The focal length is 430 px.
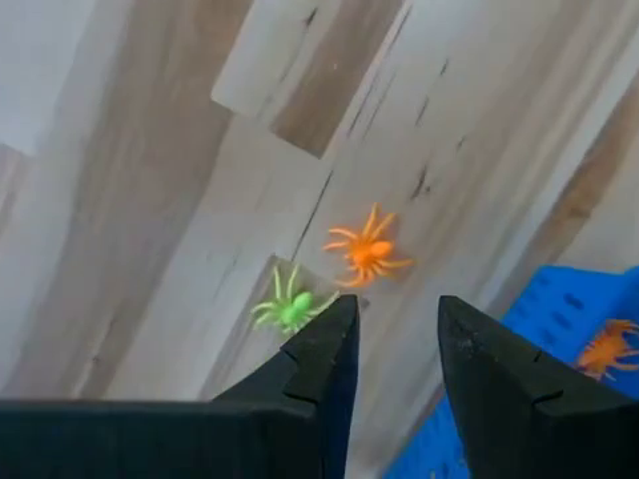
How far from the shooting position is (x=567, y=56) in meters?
0.147

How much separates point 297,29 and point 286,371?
122mm

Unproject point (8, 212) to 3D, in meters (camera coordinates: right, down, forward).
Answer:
(-0.110, -0.010, 0.165)

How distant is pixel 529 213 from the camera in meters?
0.161

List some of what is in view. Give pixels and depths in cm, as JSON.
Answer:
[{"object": "orange spider", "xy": [364, 249], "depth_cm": 16.5}, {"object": "light green spider", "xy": [284, 309], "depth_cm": 17.2}]

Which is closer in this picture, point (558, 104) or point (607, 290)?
point (607, 290)

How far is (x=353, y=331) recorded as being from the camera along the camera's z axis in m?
0.085

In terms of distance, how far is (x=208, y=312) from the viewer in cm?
17.3

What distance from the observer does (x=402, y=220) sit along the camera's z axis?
0.163 meters

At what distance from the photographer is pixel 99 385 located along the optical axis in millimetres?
181

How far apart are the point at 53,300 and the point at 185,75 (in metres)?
0.098

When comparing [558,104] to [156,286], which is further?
[156,286]

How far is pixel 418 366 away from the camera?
0.582ft

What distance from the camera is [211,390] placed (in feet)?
0.595

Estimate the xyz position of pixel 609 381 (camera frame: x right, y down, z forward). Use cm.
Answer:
(12.3, 6.1, 17.1)

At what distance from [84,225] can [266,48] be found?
0.092m

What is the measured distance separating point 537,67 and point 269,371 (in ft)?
0.472

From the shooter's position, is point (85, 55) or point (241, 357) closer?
point (85, 55)
